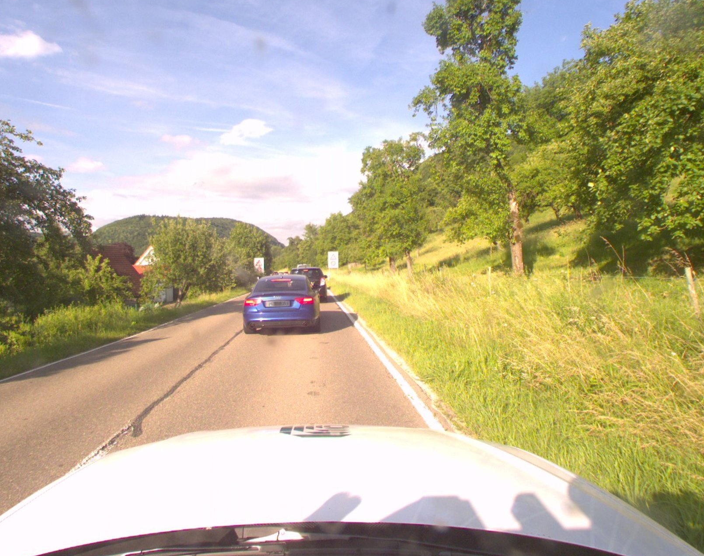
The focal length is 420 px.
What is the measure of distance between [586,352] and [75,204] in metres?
12.2

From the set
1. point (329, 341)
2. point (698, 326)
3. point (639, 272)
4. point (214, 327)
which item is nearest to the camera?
point (698, 326)

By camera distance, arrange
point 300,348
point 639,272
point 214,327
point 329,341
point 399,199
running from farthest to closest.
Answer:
point 399,199 > point 214,327 > point 639,272 > point 329,341 > point 300,348

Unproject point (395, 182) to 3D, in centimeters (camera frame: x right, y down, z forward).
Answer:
(247, -564, 2560)

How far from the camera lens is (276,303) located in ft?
30.4

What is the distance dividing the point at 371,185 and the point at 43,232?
21.7 m

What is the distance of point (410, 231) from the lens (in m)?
25.0

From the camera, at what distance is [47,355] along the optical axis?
7.77 m

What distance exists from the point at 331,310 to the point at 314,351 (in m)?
7.58

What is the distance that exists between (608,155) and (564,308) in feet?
9.55

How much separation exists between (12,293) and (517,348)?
2032 centimetres

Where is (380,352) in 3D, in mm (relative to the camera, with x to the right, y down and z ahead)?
(443, 1306, 7628)

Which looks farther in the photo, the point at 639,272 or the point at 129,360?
the point at 639,272

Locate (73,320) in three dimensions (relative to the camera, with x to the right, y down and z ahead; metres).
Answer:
(-11.79, 1.79, 16.78)

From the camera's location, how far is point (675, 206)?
8196 mm

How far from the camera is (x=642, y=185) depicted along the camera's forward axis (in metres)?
7.80

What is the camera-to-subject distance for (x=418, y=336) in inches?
332

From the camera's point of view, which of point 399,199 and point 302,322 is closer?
point 302,322

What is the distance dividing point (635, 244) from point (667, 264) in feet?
9.48

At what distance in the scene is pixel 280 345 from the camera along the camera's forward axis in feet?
28.0

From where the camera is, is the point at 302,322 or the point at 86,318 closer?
the point at 302,322

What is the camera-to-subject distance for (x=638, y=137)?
7.68 metres

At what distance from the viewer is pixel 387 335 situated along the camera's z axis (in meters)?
8.98
